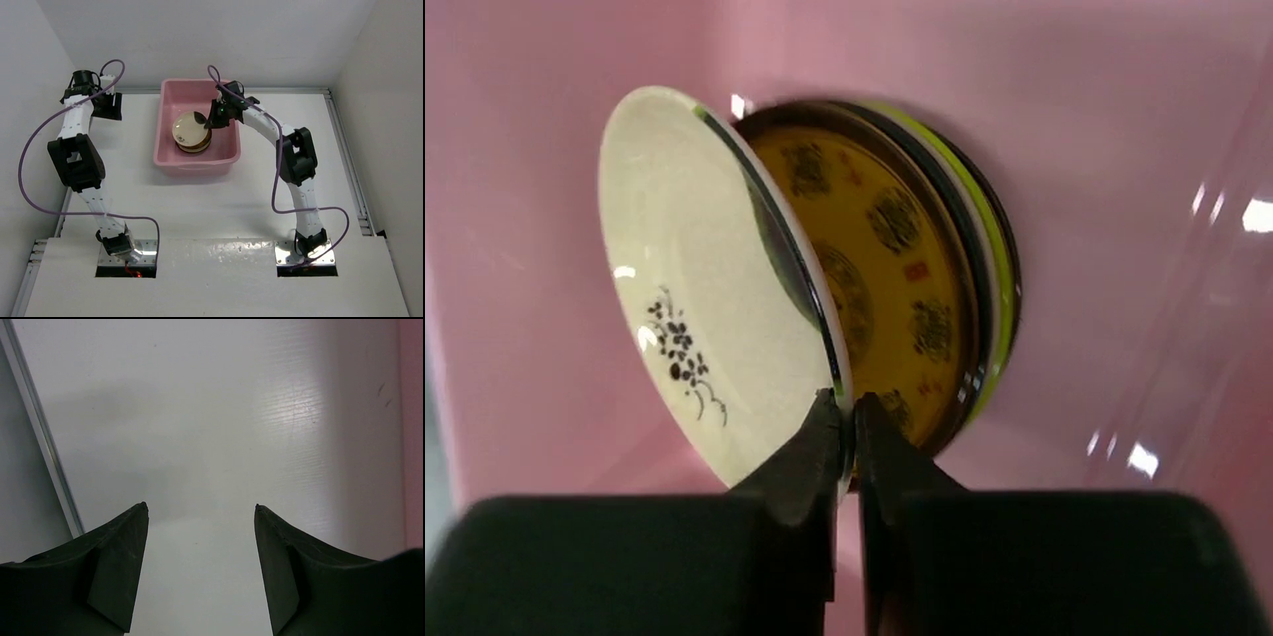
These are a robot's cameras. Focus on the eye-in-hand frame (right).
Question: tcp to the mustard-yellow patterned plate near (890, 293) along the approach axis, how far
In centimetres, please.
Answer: Estimated 4.8cm.

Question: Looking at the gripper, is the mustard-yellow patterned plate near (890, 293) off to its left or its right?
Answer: Right, as far as I can tell.

